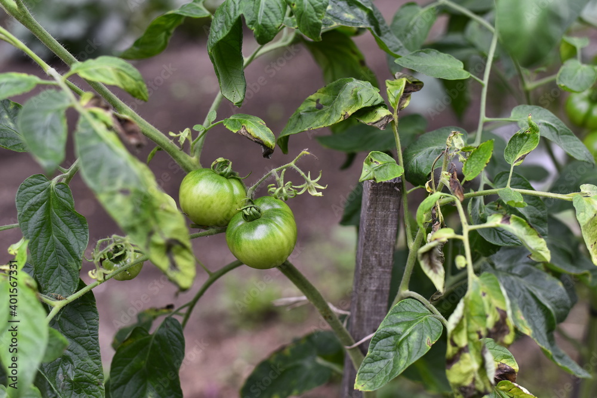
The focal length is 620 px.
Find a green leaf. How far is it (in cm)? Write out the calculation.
Position in the image: (135, 200)
Endpoints: (79, 119), (191, 283)
Apparent size = √((191 - 79)² + (283 - 119)²) = 199 px
Physical size ≈ 10.6 cm
Depth = focal length · physical size / apparent size = 620 · 10.6 / 199 = 33.0 cm
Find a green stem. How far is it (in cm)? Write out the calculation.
Position in the image: (402, 182)
Endpoints: (394, 109), (409, 247)
Apparent size = √((409 - 394)² + (247 - 109)²) = 139 px
Physical size ≈ 10.3 cm
Depth = focal length · physical size / apparent size = 620 · 10.3 / 139 = 45.9 cm
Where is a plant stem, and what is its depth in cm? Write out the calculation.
Position in the image: (486, 89)
Endpoints: (476, 145), (494, 31)
Apparent size = √((494 - 476)² + (145 - 31)²) = 115 px
Physical size ≈ 9.5 cm
Depth = focal length · physical size / apparent size = 620 · 9.5 / 115 = 51.2 cm
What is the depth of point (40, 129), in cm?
33.4
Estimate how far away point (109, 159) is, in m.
0.325
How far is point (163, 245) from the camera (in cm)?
34.2
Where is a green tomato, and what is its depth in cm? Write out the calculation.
Position in the image: (263, 235)
Endpoints: (236, 258), (292, 211)
Apparent size = √((292 - 236)² + (258 - 211)²) = 73 px
Physical size ≈ 5.2 cm
Depth = focal length · physical size / apparent size = 620 · 5.2 / 73 = 44.2 cm
